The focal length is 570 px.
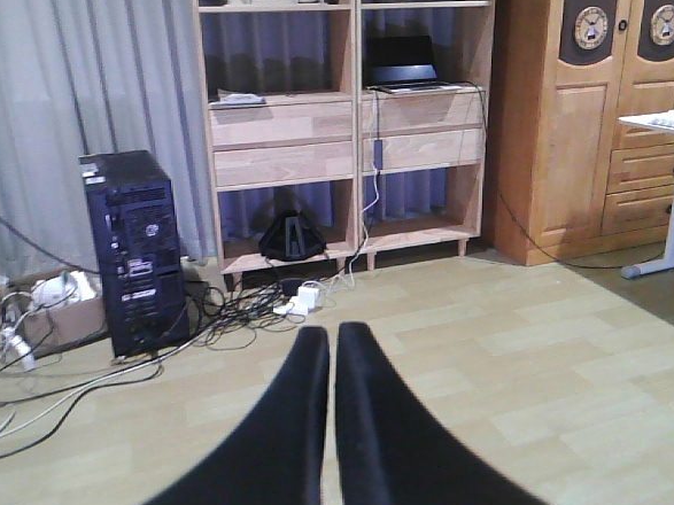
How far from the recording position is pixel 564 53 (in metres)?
2.176

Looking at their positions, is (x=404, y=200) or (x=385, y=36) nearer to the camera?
(x=385, y=36)

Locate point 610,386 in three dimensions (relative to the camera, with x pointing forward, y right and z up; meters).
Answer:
(1.702, 0.797, -0.389)

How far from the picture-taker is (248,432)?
79 millimetres

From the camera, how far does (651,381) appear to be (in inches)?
67.52

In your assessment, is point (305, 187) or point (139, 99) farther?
point (305, 187)

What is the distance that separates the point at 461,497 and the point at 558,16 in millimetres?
2390

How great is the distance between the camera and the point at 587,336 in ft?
6.424

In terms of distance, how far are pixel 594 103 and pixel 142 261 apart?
6.079ft

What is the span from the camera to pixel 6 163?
2.215m

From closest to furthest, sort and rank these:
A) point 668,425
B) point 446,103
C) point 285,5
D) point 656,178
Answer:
1. point 668,425
2. point 285,5
3. point 446,103
4. point 656,178

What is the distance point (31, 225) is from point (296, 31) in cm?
135.4

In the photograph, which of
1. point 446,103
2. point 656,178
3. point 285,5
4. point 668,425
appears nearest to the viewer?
point 668,425

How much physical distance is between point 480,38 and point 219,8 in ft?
3.479

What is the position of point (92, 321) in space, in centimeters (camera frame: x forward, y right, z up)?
(196.8, -83.8, -23.7)

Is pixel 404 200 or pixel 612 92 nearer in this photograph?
pixel 612 92

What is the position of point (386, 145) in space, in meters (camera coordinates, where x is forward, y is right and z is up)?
(2.272, 0.200, 0.434)

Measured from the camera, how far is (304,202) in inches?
103.47

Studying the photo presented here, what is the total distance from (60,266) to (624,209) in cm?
246.3

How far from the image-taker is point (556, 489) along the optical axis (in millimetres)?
1345

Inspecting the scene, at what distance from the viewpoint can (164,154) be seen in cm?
242.2

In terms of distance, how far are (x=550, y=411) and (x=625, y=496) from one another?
0.309 meters

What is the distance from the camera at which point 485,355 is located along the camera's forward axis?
1867mm
